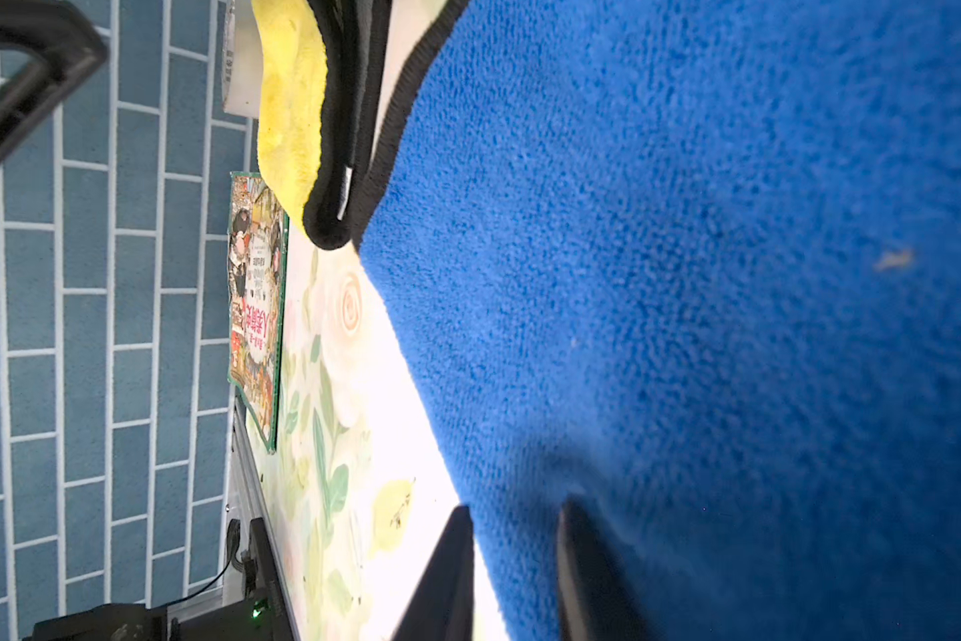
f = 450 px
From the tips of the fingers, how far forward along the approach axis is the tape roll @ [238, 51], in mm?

about 296 mm

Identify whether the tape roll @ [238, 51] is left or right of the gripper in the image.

left

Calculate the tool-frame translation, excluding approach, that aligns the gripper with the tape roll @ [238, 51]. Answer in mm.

198 mm left, 71 mm up

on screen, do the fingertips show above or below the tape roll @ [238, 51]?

below

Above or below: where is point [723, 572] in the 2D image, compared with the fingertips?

below

